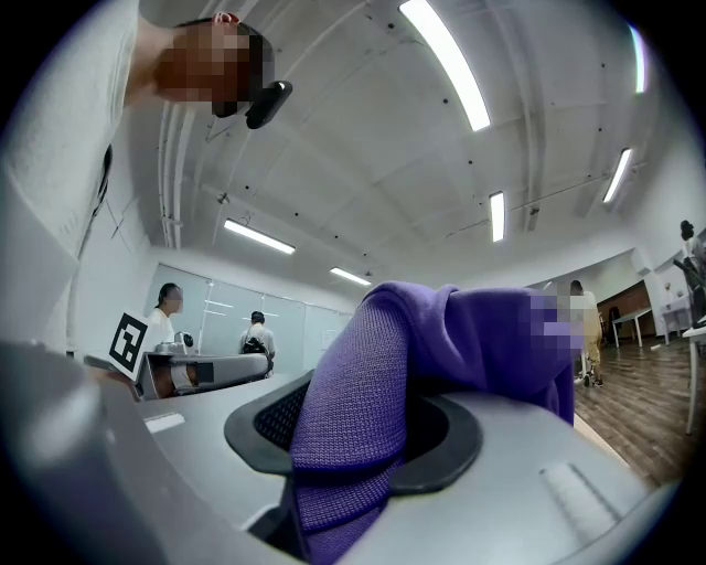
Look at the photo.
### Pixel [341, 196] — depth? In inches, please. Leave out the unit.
108.5

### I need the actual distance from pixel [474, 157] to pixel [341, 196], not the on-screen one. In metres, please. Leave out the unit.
2.282

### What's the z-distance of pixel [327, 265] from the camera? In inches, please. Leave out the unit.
184.5

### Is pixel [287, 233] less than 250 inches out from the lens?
yes

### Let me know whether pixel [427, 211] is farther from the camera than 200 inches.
no

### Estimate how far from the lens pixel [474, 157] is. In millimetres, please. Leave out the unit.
1798

